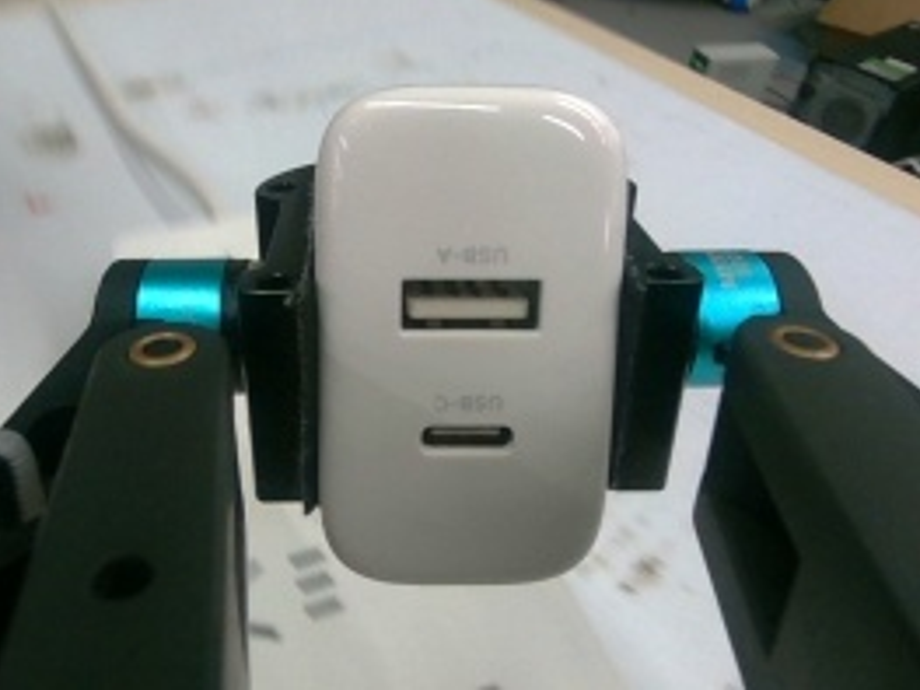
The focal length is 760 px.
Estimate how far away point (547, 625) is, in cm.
16.9
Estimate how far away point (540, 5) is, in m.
0.568
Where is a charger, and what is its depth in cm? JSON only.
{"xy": [473, 194], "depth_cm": 8.4}
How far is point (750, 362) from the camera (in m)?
0.072
